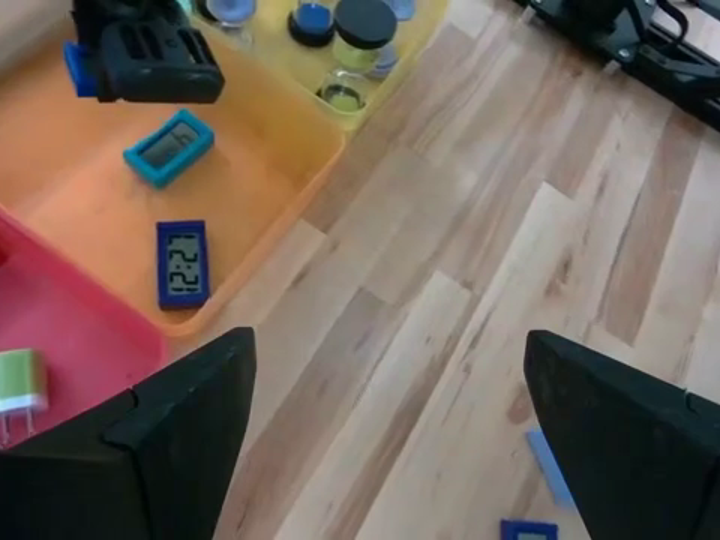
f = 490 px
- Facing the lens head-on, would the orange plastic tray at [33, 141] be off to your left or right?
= right
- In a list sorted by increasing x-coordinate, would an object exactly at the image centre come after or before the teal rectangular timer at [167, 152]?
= after
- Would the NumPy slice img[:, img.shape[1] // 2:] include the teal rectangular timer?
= no
